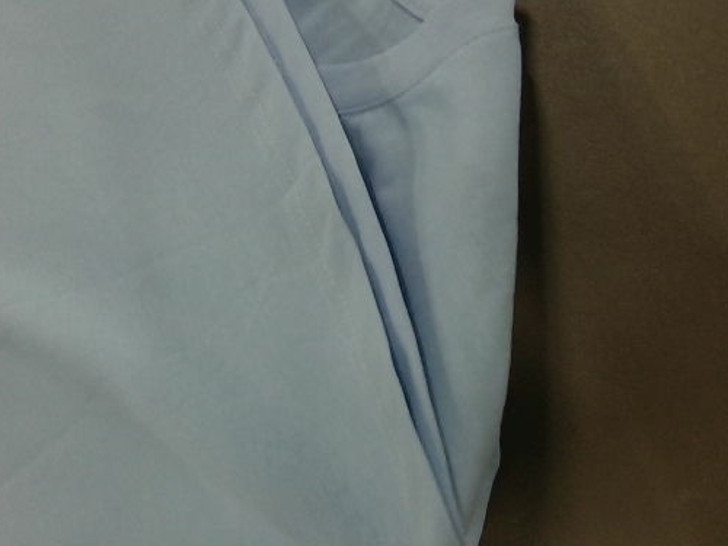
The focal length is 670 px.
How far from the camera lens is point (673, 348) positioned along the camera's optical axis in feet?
0.582

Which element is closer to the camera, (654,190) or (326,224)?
(654,190)

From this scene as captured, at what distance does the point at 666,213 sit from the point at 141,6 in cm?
21.1

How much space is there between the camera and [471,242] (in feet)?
0.619

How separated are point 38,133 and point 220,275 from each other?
4.63 inches

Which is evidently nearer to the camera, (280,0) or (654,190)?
(654,190)

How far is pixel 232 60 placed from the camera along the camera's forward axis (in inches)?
9.64

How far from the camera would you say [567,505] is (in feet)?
0.615

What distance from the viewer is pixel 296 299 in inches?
8.80

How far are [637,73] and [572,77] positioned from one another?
0.017 m

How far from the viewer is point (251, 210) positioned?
0.236 metres

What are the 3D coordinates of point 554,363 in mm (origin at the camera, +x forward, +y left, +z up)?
(191, -54, -25)

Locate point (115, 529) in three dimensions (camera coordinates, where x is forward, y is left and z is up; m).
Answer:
(0.256, 0.092, -0.095)

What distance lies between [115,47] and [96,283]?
96 mm

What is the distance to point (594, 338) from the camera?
186mm

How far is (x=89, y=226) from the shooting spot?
0.271m

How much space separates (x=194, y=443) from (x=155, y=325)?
4.6 cm

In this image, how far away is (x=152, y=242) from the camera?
0.256 meters

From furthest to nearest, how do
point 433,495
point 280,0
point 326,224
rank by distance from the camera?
1. point 280,0
2. point 326,224
3. point 433,495

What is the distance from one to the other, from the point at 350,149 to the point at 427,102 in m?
0.029

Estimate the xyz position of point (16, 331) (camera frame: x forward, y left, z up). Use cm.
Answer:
(28.1, 14.3, -2.4)

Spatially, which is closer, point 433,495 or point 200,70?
point 433,495

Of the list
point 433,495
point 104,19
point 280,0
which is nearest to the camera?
point 433,495
